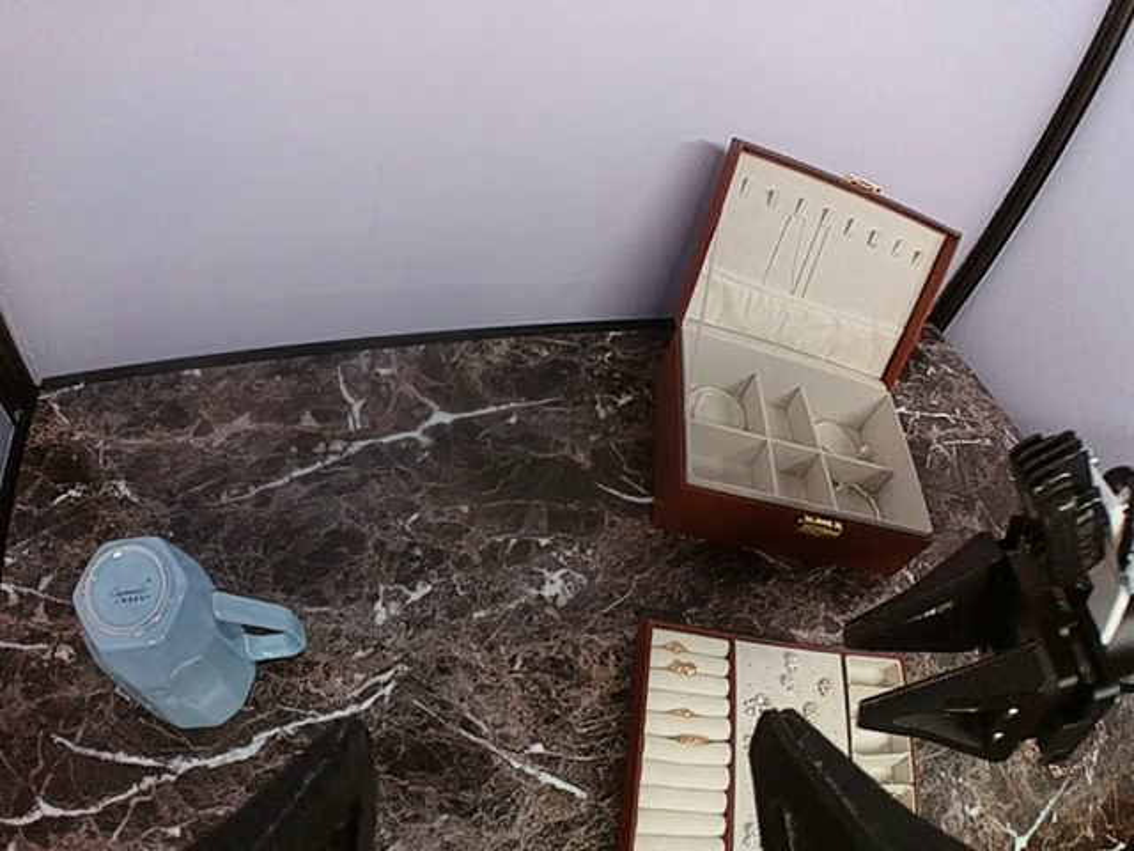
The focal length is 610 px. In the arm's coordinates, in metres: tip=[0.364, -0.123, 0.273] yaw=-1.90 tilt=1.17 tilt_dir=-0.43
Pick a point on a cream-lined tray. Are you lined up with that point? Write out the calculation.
Cream-lined tray: pixel (706, 683)
Where the gripper would land if it went straight down: (456, 838)
Error right in the image ≈ 0.147 m
Error up in the image ≈ 0.097 m
Image right, in the arm's axes = (cos(yaw), sin(yaw)) = (cos(-1.90), sin(-1.90)) = (-0.323, -0.946)
Image up, in the arm's axes = (-sin(yaw), cos(yaw)) = (0.946, -0.323)
Move = error right × image right + error up × image up = 0.147 × (-0.323, -0.946) + 0.097 × (0.946, -0.323) = (0.044, -0.170) m
Target = tip + move = (0.364, -0.123) + (0.044, -0.170) = (0.408, -0.293) m
Length of the move = √(0.044² + (-0.170)²) = 0.176 m
Lined up (within 0.02 m)? 0.176 ≥ 0.02, so no
